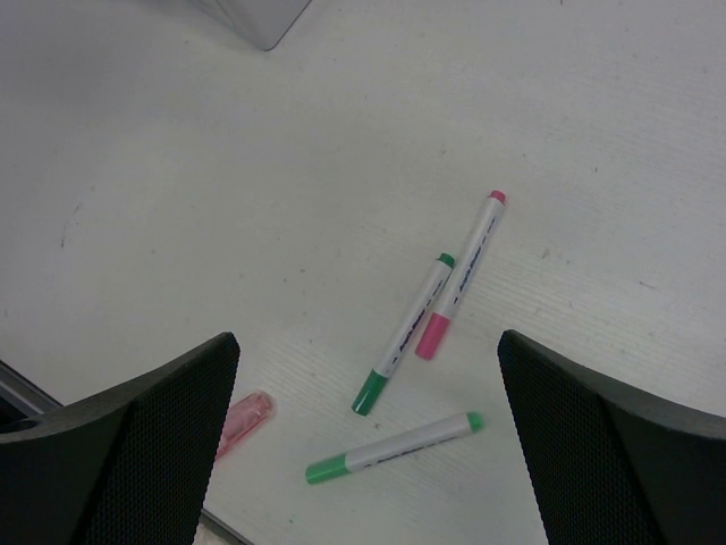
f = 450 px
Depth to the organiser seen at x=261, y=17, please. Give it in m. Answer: Approx. 0.340 meters
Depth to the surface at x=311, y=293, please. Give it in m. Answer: Approx. 0.327 meters
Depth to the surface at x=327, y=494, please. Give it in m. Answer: Approx. 0.301 meters
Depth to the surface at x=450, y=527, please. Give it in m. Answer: Approx. 0.280 meters
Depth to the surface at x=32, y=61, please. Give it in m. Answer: Approx. 0.435 meters
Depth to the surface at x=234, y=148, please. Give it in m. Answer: Approx. 0.363 meters
